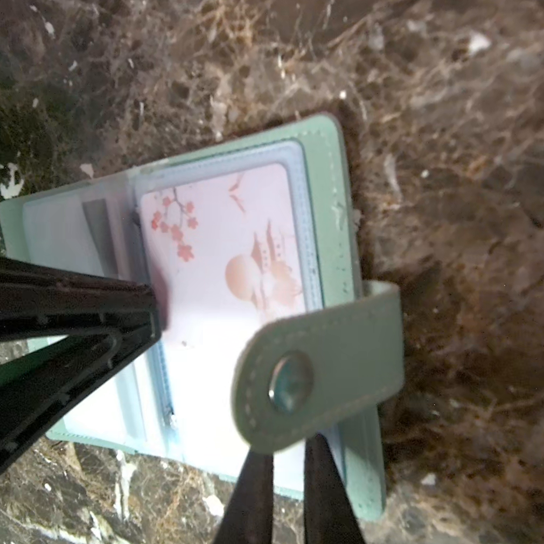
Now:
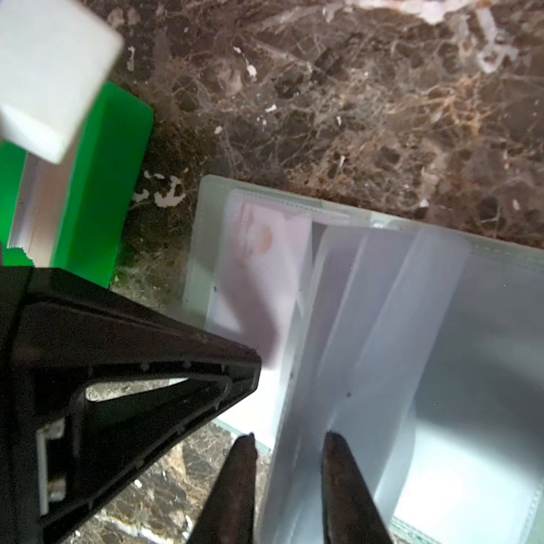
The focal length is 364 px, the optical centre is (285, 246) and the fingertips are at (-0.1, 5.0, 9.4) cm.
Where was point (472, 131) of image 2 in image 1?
[246, 42]
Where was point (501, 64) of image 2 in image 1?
out of view
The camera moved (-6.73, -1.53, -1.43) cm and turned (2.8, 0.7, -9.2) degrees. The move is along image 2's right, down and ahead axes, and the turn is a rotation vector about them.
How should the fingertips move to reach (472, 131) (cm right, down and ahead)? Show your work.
Match in image 1: (246, 42)
Lens distortion: small
With the camera's turn undone = (246, 42) rotated by (-2.8, -0.7, 9.2) degrees = (273, 61)
Parallax in x = 273 - 472 = -199 px
Pixels from centre = 273 - 285 = -12 px
Depth = (focal length * move right - pixels from centre * move ahead) / parallax = (364 * (-6.73) - (-12) * (-1.43)) / (-199) = (-2449.72 - 17.16) / (-199) = -2466.88 / (-199) = 12.4 cm
Right of the camera ~ 6.4 cm
Down from the camera ~ -3.7 cm
Offset = (right, down, depth) - fingertips = (6.4, -3.7, 12.4) - (-0.1, 5.0, 9.4) = (6.5, -8.7, 3.0) cm
Between the fingers? no
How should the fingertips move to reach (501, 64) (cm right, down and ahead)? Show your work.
Match in image 1: out of view, so can't triangulate
Depth ~ 11.8 cm
Right of the camera ~ 7.0 cm
Down from the camera ~ -5.6 cm
Offset = (right, down, depth) - fingertips = (7.0, -5.6, 11.8) - (-0.1, 5.0, 9.4) = (7.1, -10.6, 2.4) cm
Between the fingers? no
